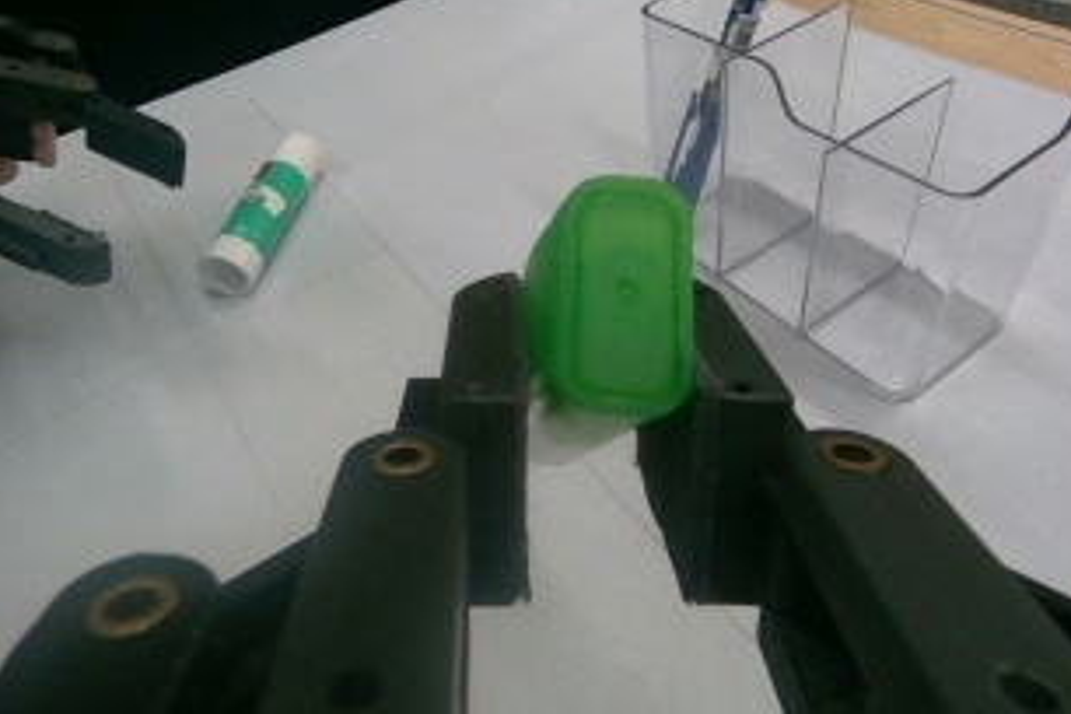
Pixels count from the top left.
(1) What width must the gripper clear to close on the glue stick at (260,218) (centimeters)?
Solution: 2.5 cm or so.
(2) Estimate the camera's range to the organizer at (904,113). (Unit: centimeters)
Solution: It's about 23.3 cm away.
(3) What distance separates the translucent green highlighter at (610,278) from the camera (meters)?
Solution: Looks like 0.084 m.
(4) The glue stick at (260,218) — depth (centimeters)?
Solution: About 35.1 cm from the camera.
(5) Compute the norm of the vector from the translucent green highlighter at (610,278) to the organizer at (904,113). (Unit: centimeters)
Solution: Looks like 19.3 cm.
